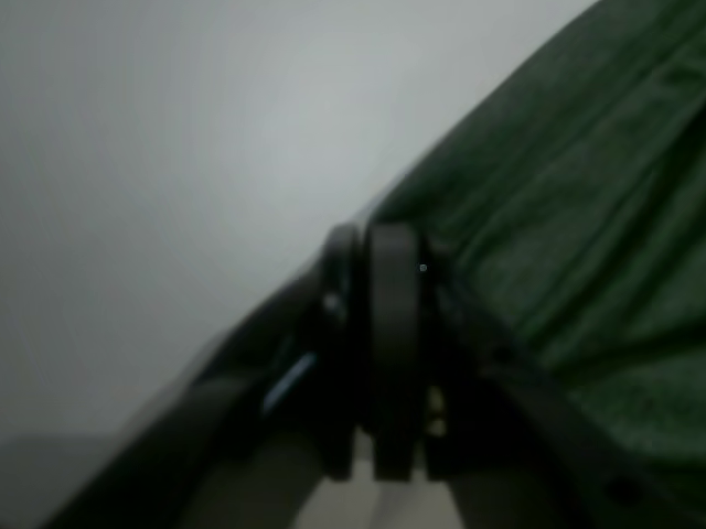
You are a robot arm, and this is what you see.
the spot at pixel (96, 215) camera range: 22.0 cm
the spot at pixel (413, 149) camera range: 21.1 cm
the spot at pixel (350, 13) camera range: 22.4 cm
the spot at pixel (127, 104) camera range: 22.7 cm
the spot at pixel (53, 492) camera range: 20.2 cm
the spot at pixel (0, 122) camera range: 23.2 cm
